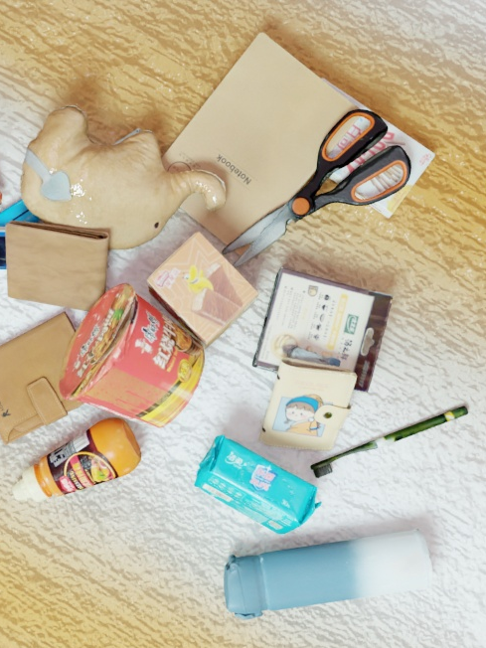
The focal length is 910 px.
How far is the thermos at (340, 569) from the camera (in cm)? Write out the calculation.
Edge pixels: (225, 589), (430, 559)
Actual span across the line of sight ≈ 22.5 cm
Span in pixels = √((430 - 225)² + (589 - 559)²) = 207 px
Depth = focal length · actual span / span in pixels = 910 · 22.5 / 207 = 98.9 cm
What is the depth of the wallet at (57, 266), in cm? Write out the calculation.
Edge pixels: (6, 266), (107, 266)
Actual span across the line of sight ≈ 11.3 cm
Span in pixels = 107 - 6 = 101 px
Depth = focal length · actual span / span in pixels = 910 · 11.3 / 101 = 101.8 cm
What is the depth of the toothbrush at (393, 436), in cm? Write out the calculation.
Edge pixels: (312, 472), (466, 406)
Actual span across the line of sight ≈ 18.7 cm
Span in pixels = √((466 - 312)² + (472 - 406)²) = 168 px
Depth = focal length · actual span / span in pixels = 910 · 18.7 / 168 = 101.3 cm
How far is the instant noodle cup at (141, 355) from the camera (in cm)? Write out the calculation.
Edge pixels: (74, 335), (201, 373)
Actual span across the line of sight ≈ 14.1 cm
Span in pixels = √((201 - 74)² + (373 - 335)²) = 133 px
Depth = focal length · actual span / span in pixels = 910 · 14.1 / 133 = 96.5 cm
